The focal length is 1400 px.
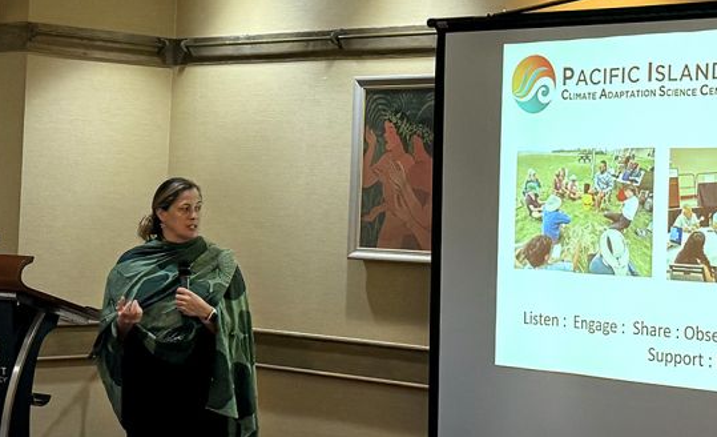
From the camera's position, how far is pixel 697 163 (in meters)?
5.06

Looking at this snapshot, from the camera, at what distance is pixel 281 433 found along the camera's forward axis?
751 cm

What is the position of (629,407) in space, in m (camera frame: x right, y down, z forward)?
(1.01, 0.70, 5.19)

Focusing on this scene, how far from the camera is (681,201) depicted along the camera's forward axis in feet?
16.7

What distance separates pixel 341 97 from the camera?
721cm

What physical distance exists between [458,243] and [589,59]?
93cm

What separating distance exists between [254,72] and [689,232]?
323 centimetres

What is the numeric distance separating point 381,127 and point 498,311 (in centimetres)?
168

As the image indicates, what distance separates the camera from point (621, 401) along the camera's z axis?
5.21 meters

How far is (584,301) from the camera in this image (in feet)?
17.5

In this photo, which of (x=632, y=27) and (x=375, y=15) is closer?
(x=632, y=27)

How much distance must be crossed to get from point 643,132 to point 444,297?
1.11m

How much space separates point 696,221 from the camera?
5056 mm

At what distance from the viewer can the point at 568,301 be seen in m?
5.37

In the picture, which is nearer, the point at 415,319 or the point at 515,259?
the point at 515,259

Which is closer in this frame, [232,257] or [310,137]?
[232,257]

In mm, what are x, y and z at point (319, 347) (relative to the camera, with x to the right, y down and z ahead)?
(-198, 664, 7279)

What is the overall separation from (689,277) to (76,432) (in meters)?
3.98

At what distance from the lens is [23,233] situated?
296 inches

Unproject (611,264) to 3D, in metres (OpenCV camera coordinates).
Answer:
(0.96, 0.17, 5.27)

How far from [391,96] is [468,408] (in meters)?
1.91
